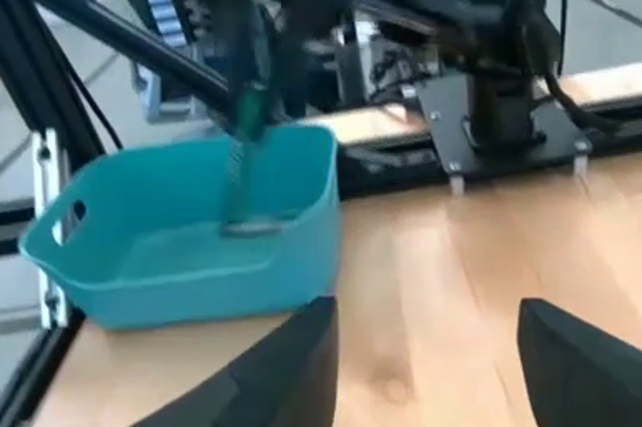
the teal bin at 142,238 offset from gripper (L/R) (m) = left by 0.22
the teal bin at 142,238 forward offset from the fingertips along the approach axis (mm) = 327
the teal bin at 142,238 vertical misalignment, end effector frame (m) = down by 0.11
